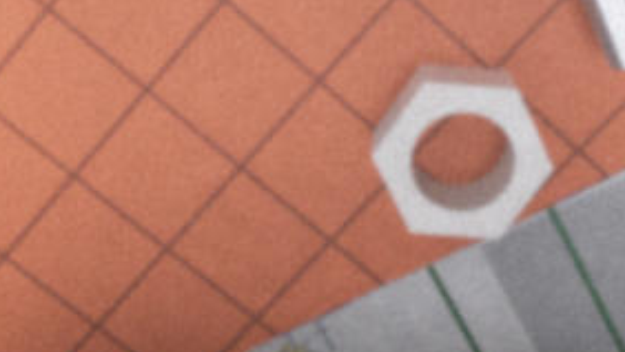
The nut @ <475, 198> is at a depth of 11.8 cm.
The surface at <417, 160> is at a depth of 12.3 cm.
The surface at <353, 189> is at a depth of 12.4 cm.
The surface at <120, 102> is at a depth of 12.3 cm.
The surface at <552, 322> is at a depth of 12.7 cm.
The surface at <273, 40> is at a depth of 11.9 cm.
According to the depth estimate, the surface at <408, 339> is 12.9 cm from the camera.
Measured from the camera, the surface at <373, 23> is 11.8 cm away.
